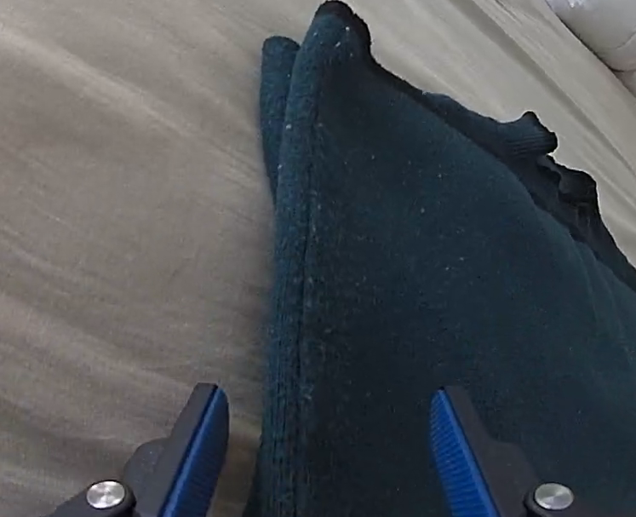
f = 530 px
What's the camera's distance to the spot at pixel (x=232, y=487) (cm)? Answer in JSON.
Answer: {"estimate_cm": 11.9}
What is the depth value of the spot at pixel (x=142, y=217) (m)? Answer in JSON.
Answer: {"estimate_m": 0.135}
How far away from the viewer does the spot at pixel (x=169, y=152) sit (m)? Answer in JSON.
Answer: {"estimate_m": 0.151}
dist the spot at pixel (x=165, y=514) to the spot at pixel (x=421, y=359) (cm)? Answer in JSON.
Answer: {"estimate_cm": 11.3}
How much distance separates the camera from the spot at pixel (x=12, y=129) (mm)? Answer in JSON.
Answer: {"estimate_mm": 117}
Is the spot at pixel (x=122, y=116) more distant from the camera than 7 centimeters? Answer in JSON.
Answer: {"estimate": true}
